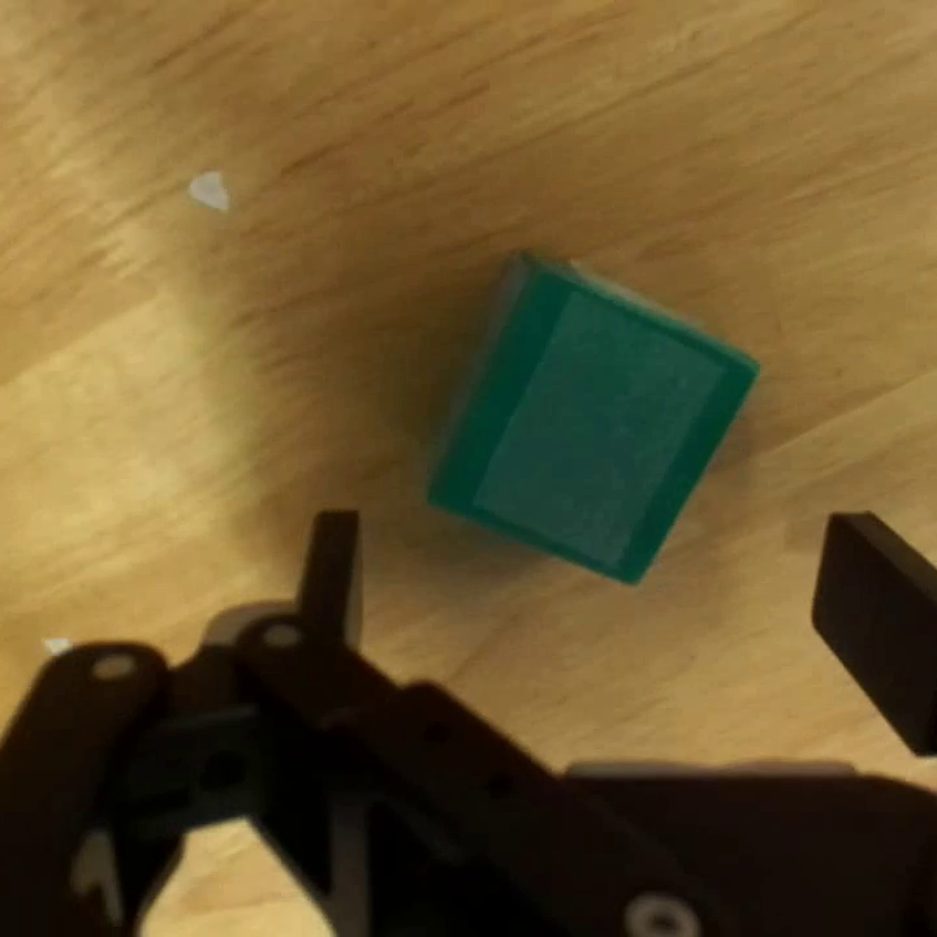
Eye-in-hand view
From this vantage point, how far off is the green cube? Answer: 14.2 centimetres
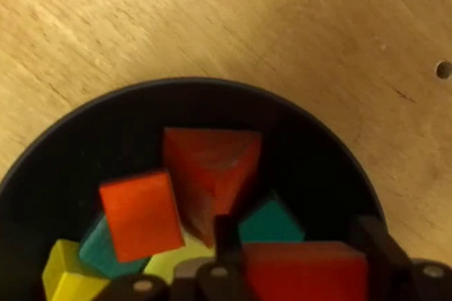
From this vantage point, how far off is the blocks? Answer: 20.3 centimetres
